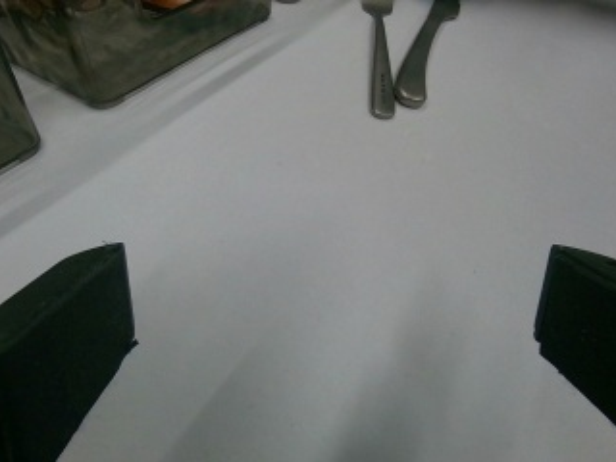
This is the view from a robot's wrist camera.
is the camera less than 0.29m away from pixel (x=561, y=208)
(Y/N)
Y
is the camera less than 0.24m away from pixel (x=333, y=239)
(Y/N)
Y
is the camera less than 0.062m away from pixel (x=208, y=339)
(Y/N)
N
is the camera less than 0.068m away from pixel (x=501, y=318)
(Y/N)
N
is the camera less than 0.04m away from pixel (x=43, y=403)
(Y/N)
N
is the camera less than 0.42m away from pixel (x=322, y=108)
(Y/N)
Y
